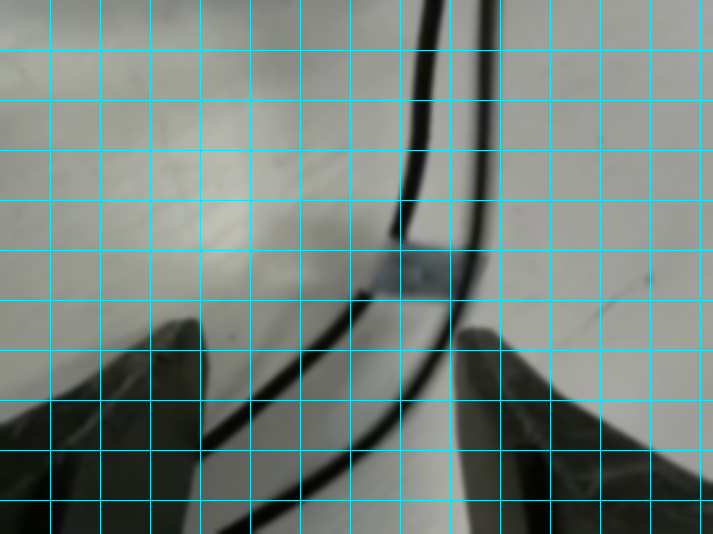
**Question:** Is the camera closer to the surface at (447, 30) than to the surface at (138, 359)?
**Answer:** no

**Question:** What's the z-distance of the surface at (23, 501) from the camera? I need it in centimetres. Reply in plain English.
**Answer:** The surface at (23, 501) lies at roughly 7.7 cm from the camera.

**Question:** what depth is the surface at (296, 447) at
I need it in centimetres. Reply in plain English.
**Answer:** In camera coordinates, the surface at (296, 447) has a depth of 16.5 cm.

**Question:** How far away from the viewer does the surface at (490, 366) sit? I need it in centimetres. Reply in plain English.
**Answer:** The surface at (490, 366) is at a depth of 12.1 cm.

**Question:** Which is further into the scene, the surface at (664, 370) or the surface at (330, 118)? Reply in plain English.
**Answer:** Of the surface at (664, 370) and the surface at (330, 118), the more remote from the camera is the surface at (664, 370).

